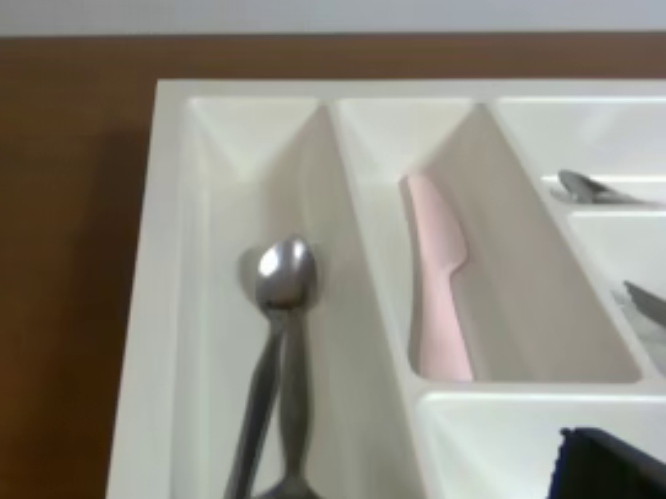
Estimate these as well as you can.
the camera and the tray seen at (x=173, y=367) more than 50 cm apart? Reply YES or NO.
NO.
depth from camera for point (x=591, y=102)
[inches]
17.4 in.
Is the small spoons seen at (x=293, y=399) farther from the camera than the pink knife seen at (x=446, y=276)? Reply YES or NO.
NO.
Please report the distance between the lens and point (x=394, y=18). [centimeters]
61.3 cm.
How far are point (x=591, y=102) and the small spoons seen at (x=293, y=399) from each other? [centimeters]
23.4 cm.
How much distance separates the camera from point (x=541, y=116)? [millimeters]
440 mm.
